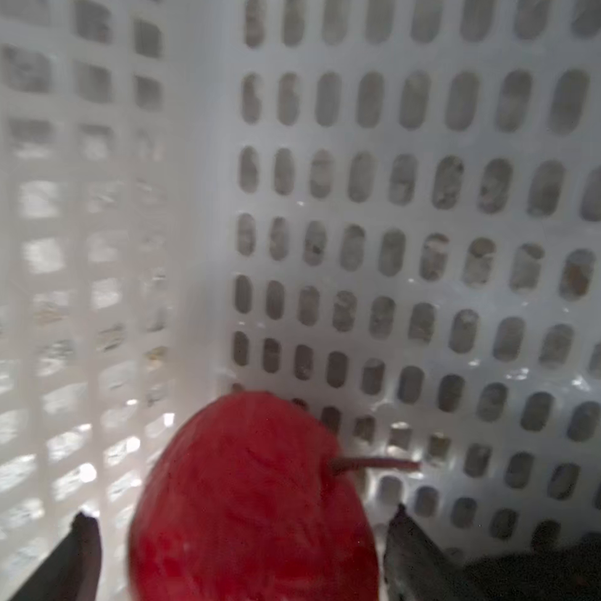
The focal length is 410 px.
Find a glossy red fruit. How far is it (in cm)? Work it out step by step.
Pixel: (248, 540)
Opposite edges: (135, 513), (378, 581)
Apparent span = sqrt((378 - 135)^2 + (581 - 513)^2) = 252 px
Actual span: about 5.5 cm
Distance = focal length * actual span / apparent span = 410 * 5.5 / 252 = 8.9 cm
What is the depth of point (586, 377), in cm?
9.3
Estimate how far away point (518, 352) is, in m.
0.097
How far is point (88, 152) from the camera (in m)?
0.085
